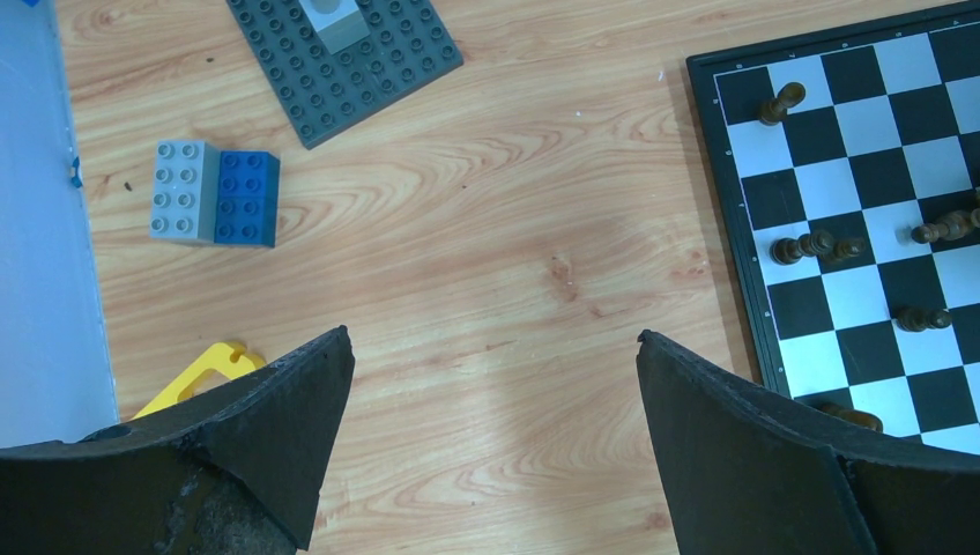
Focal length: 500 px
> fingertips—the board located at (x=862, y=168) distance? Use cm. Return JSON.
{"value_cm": 30.4}
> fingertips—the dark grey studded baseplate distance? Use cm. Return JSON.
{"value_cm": 27.8}
